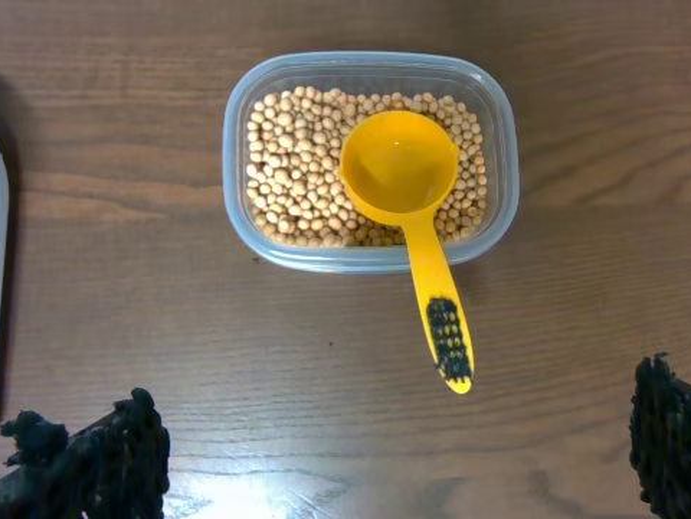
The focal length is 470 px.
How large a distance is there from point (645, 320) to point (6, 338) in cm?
42.9

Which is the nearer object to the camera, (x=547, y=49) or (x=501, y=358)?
(x=501, y=358)

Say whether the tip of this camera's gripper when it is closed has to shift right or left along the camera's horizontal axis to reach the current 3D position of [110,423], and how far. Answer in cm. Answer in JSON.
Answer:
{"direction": "left", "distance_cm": 4.9}

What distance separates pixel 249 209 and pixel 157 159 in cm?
10.9

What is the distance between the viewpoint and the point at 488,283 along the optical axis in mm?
321

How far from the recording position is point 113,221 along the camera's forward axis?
12.58 inches

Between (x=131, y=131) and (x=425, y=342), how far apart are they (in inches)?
9.61

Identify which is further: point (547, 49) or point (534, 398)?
point (547, 49)

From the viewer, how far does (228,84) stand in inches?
13.02

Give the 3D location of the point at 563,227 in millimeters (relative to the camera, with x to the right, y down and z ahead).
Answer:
(158, -23, 326)

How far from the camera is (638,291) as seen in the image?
1.055ft

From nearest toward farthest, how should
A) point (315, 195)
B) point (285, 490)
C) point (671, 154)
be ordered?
point (315, 195) → point (285, 490) → point (671, 154)

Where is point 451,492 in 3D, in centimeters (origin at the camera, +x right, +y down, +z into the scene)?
(7.1, 15.4, 30.5)

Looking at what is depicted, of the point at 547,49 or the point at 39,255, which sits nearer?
the point at 39,255

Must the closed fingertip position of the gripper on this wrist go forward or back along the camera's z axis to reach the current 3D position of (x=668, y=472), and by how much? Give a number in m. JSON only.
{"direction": "back", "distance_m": 0.024}

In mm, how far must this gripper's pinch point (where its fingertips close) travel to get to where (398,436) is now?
231

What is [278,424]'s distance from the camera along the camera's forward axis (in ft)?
1.012

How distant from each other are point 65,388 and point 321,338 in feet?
0.536

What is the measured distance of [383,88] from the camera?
27.4 centimetres

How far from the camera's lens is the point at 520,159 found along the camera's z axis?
0.331 m

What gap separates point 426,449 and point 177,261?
206 millimetres

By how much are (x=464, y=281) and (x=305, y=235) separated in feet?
0.400

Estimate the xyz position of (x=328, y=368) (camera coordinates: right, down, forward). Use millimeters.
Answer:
(-10, 72, 313)

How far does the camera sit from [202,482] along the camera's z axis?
304mm

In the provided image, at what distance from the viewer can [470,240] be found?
9.97 inches

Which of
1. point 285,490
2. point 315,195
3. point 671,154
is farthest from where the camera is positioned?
point 671,154

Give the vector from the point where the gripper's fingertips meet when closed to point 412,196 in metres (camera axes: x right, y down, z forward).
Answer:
(0.031, -0.070, 0.167)
